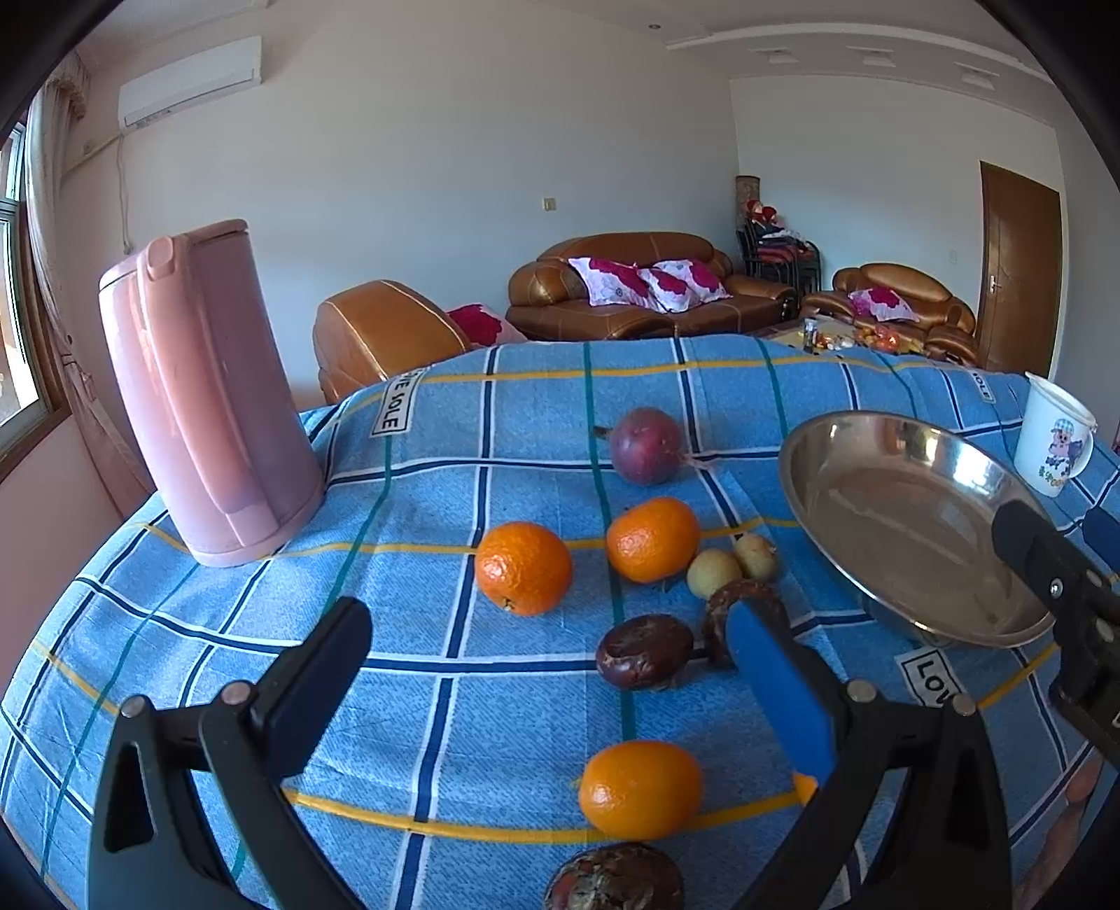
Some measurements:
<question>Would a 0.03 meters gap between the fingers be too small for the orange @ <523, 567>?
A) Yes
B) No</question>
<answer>A</answer>
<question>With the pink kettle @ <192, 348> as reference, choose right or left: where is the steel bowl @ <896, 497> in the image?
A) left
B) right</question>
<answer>B</answer>
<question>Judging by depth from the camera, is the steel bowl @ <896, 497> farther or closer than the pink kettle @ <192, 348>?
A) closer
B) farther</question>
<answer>B</answer>
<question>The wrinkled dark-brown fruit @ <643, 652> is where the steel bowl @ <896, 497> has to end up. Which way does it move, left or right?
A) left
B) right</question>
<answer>A</answer>
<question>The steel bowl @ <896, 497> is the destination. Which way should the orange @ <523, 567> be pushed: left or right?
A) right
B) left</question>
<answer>A</answer>
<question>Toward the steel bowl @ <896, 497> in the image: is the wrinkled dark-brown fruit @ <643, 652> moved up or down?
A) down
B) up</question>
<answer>B</answer>
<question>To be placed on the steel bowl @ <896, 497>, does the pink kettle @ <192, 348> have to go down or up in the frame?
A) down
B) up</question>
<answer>A</answer>
